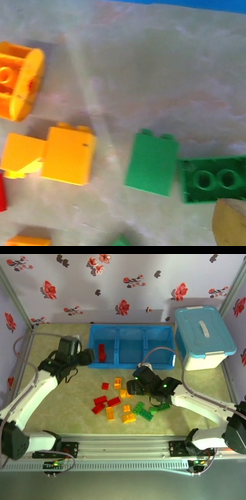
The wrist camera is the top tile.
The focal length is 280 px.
How far do I need to slide sideways to line up with the legos seen at [68, 153] (centimetres)?
-> left by 1.8 cm
I'd like the distance from the camera to the legos seen at [68, 153].
a. 4.1 cm
b. 20.4 cm
c. 11.9 cm
d. 7.0 cm
-> b
